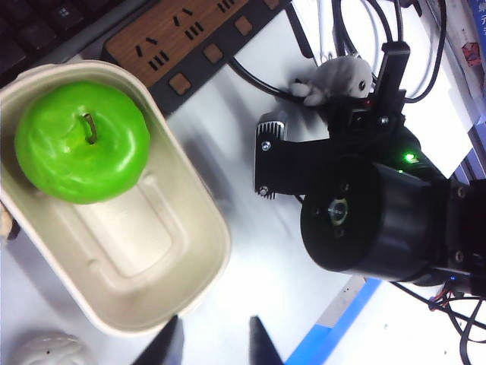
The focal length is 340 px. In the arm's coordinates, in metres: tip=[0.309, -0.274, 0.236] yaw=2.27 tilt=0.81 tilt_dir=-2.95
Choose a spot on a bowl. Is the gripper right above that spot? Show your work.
Bowl: at (206, 252)
Where the gripper would land: (118, 270)
Error right in the picture ≈ 0.063 m
Error up in the picture ≈ 0.015 m
Picture right, in the arm's axes = (cos(yaw), sin(yaw)) = (cos(2.27), sin(2.27)) = (-0.644, 0.765)
Picture up, in the arm's axes = (-sin(yaw), cos(yaw)) = (-0.765, -0.644)
Move = error right × picture right + error up × picture up = 0.063 × (-0.644, 0.765) + 0.015 × (-0.765, -0.644) = (-0.052, 0.039) m
Target = tip + move = (0.309, -0.274) + (-0.052, 0.039) = (0.257, -0.235) m
Length of the move = √((-0.052)² + 0.039²) = 0.065 m
Lined up (within 0.02 m)? 0.065 ≥ 0.02, so no
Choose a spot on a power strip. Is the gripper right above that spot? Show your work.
Power strip: at (178, 39)
Where the gripper would land: (118, 270)
Error right in the picture ≈ 0.025 m
Error up in the picture ≈ 0.185 m
Picture right, in the arm's axes = (cos(yaw), sin(yaw)) = (cos(2.27), sin(2.27)) = (-0.644, 0.765)
Picture up, in the arm's axes = (-sin(yaw), cos(yaw)) = (-0.765, -0.644)
Move = error right × picture right + error up × picture up = 0.025 × (-0.644, 0.765) + 0.185 × (-0.765, -0.644) = (-0.158, -0.100) m
Target = tip + move = (0.309, -0.274) + (-0.158, -0.100) = (0.151, -0.374) m
Length of the move = √((-0.158)² + (-0.100)²) = 0.187 m
Lined up (within 0.02 m)? 0.187 ≥ 0.02, so no
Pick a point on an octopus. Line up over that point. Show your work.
Octopus: at (338, 76)
Where the gripper would land: (118, 270)
Error right in the picture ≈ 0.173 m
Error up in the picture ≈ 0.180 m
Picture right, in the arm's axes = (cos(yaw), sin(yaw)) = (cos(2.27), sin(2.27)) = (-0.644, 0.765)
Picture up, in the arm's axes = (-sin(yaw), cos(yaw)) = (-0.765, -0.644)
Move = error right × picture right + error up × picture up = 0.173 × (-0.644, 0.765) + 0.180 × (-0.765, -0.644) = (-0.249, 0.016) m
Target = tip + move = (0.309, -0.274) + (-0.249, 0.016) = (0.060, -0.258) m
Length of the move = √((-0.249)² + 0.016²) = 0.250 m
Lined up before moving (within 0.02 m)? 0.250 ≥ 0.02, so no
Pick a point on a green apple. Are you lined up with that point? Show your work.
Green apple: at (80, 140)
Where the gripper would land: (118, 270)
Error right in the picture ≈ -0.038 m
Error up in the picture ≈ 0.081 m
Picture right, in the arm's axes = (cos(yaw), sin(yaw)) = (cos(2.27), sin(2.27)) = (-0.644, 0.765)
Picture up, in the arm's axes = (-sin(yaw), cos(yaw)) = (-0.765, -0.644)
Move = error right × picture right + error up × picture up = -0.038 × (-0.644, 0.765) + 0.081 × (-0.765, -0.644) = (-0.037, -0.081) m
Target = tip + move = (0.309, -0.274) + (-0.037, -0.081) = (0.272, -0.355) m
Length of the move = √((-0.037)² + (-0.081)²) = 0.089 m
Lined up (within 0.02 m)? 0.089 ≥ 0.02, so no
